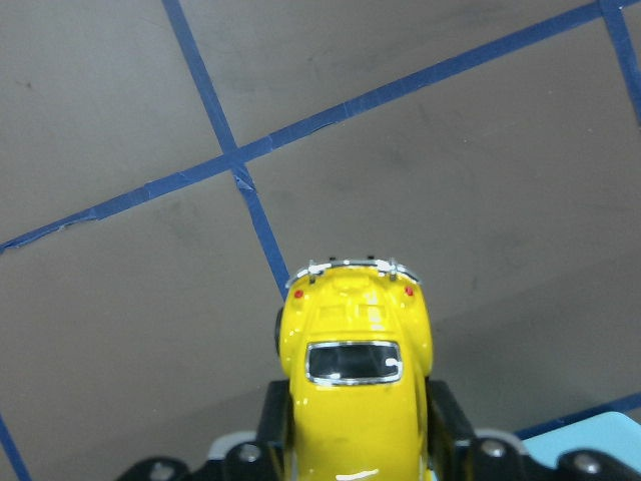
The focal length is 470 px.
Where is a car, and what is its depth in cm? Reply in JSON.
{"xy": [355, 336], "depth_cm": 12.9}
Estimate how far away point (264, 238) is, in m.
0.304
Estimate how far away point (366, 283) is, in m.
0.144
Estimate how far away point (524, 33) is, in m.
0.274
